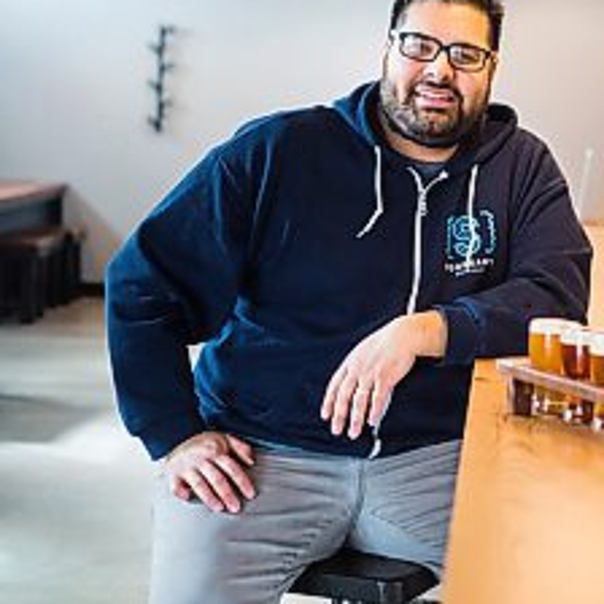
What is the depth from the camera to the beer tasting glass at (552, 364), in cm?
310.0
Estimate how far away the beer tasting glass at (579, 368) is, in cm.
304.1
